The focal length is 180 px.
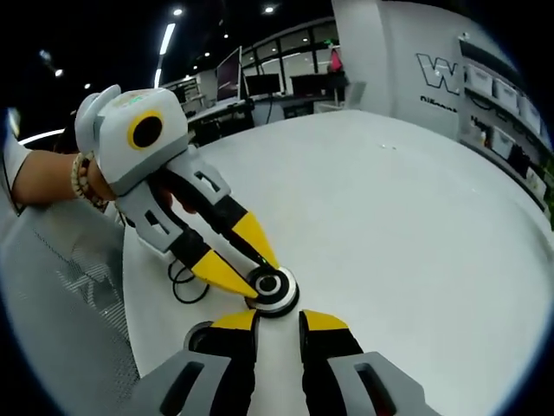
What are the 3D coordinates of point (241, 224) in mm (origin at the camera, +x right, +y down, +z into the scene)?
(-29, 4, 135)

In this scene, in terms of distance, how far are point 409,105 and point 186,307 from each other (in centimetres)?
131.4

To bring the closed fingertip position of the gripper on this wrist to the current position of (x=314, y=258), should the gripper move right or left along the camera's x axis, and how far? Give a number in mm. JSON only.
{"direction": "right", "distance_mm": 29}

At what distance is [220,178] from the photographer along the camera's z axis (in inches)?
5.60

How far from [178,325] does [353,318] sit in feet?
0.492

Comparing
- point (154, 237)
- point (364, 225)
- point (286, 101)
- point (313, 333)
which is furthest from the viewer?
point (286, 101)

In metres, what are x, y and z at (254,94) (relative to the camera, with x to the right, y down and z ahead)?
(-0.337, -1.645, 2.008)

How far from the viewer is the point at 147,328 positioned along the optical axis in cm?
12.1

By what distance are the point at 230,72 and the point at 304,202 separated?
695mm

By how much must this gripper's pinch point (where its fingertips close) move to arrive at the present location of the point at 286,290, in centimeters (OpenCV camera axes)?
(0.1, -0.9, 0.2)

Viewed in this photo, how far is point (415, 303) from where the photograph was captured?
0.114 metres

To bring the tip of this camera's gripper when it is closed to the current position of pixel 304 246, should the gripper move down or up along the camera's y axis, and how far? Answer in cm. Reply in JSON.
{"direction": "up", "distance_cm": 3.4}

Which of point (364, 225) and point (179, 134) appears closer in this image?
point (179, 134)

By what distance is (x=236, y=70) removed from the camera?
50.1cm

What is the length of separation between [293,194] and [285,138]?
0.280 m

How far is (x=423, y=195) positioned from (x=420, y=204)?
3.0cm

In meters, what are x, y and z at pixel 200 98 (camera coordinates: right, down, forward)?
(-1.726, -2.635, 3.089)

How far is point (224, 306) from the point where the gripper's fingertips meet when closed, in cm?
5.6

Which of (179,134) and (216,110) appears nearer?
(179,134)

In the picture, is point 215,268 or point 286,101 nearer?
point 215,268

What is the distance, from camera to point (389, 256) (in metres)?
0.156

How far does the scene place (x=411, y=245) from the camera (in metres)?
0.159

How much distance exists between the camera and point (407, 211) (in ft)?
0.651

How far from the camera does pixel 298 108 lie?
5.827 ft

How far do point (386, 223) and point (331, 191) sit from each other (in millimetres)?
89

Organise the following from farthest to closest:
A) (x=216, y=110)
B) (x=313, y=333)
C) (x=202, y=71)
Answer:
1. (x=202, y=71)
2. (x=216, y=110)
3. (x=313, y=333)

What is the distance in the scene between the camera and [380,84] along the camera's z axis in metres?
1.303
